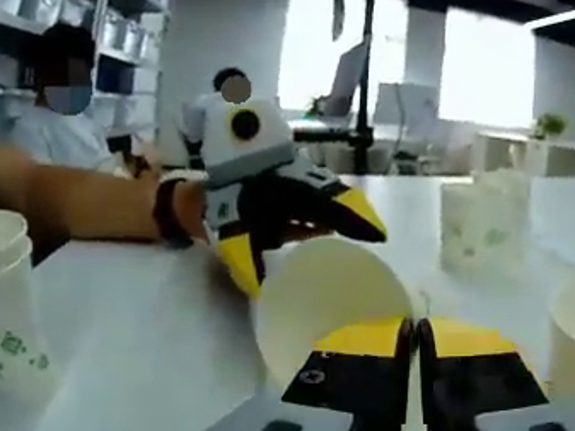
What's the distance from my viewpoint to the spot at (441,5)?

3969 millimeters

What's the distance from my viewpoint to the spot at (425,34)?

4075 millimeters

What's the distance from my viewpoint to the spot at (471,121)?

4262 millimeters

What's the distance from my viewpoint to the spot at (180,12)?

4224 millimeters

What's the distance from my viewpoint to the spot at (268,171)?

295 millimeters

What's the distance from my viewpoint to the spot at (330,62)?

4220 millimeters

